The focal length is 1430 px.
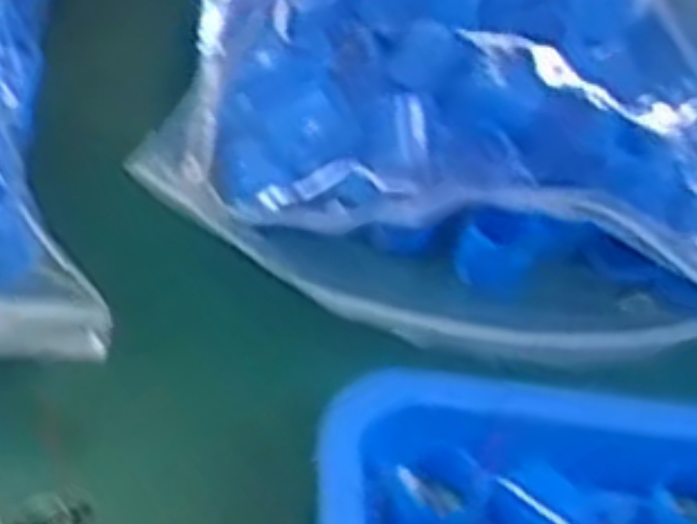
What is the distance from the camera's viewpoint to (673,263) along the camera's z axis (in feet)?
1.981

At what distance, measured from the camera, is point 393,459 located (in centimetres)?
52.9

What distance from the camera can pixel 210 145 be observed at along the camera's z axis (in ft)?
1.940

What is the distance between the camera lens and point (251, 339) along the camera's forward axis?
0.565m

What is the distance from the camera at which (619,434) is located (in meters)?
0.552

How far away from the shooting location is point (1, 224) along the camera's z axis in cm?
48.7

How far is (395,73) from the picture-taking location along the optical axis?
1.994ft

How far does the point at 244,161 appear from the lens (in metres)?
0.595

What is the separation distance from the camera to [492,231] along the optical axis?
0.595 meters

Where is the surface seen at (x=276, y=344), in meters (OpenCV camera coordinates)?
(-0.029, 0.032, 0.563)
